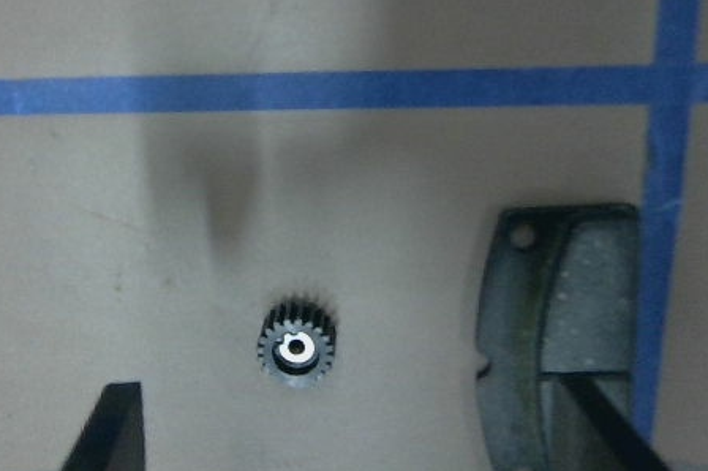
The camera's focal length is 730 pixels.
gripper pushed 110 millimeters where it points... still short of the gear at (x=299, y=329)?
No
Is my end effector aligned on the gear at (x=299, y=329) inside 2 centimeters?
Yes
